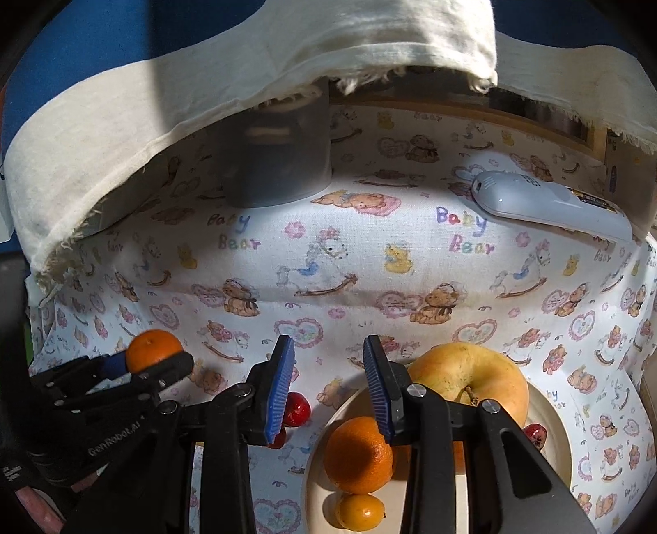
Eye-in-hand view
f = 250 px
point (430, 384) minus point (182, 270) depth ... -0.041 m
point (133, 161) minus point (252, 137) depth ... -0.053 m
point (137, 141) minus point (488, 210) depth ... -0.049 m
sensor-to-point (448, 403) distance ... 0.073 m
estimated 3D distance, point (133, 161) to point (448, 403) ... 0.141 m
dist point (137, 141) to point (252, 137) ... 0.067 m
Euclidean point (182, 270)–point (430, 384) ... 0.168 m
